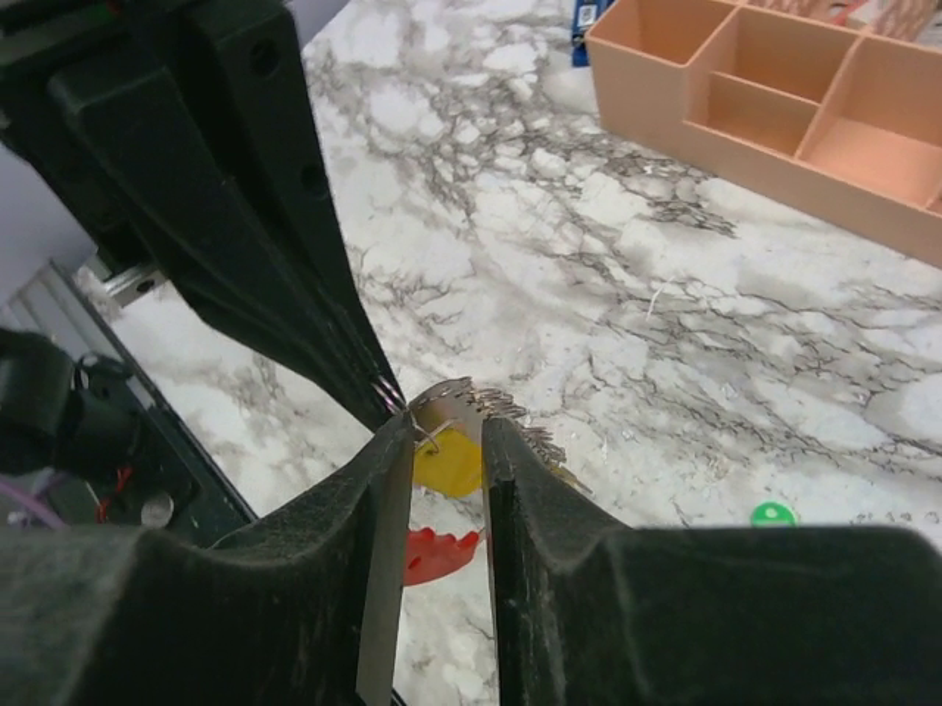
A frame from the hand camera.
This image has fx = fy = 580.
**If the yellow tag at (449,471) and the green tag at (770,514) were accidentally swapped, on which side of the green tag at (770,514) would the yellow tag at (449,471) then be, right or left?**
right

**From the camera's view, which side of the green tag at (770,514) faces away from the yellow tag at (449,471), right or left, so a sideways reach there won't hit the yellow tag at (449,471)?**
right

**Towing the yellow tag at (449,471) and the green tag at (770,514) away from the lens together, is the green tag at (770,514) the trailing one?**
no

